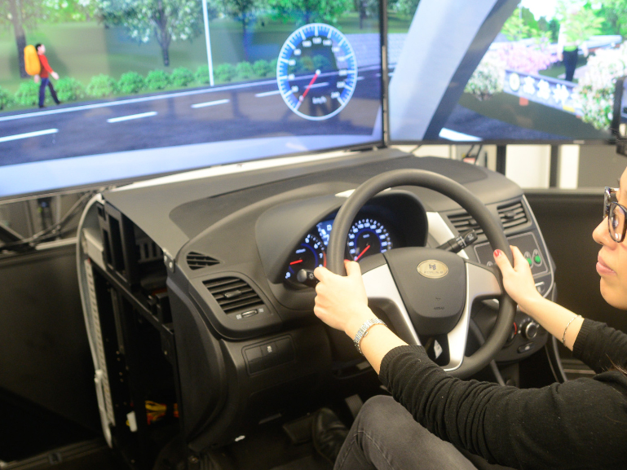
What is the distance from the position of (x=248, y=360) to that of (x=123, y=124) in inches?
34.4

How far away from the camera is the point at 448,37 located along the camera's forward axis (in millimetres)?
2291

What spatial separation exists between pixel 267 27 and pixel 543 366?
4.34 feet

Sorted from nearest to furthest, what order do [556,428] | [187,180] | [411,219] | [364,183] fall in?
1. [556,428]
2. [364,183]
3. [411,219]
4. [187,180]

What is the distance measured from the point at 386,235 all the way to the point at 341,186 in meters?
0.20

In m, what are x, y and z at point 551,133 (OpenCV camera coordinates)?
(0.79, -0.34, 2.32)

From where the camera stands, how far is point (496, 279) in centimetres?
139

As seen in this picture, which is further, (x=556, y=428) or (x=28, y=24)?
(x=28, y=24)

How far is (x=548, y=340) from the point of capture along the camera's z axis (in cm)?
188

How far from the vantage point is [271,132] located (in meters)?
2.17

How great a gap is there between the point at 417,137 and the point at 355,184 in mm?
748

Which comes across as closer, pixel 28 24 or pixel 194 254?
pixel 194 254

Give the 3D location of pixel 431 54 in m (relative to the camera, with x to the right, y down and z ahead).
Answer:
(0.39, -0.59, 2.31)

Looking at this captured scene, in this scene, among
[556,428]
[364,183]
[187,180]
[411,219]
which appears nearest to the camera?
[556,428]

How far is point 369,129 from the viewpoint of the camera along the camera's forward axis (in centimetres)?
238

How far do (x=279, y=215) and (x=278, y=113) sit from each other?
2.55ft

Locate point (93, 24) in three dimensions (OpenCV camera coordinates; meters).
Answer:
(-0.58, -0.55, 1.87)

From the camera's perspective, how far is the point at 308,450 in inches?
82.7

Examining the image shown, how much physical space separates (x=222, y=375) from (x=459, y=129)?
1338 mm

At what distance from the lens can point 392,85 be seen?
7.71ft

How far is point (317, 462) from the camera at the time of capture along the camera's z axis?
6.79ft

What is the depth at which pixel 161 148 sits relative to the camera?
202cm

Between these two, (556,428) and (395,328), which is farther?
(395,328)
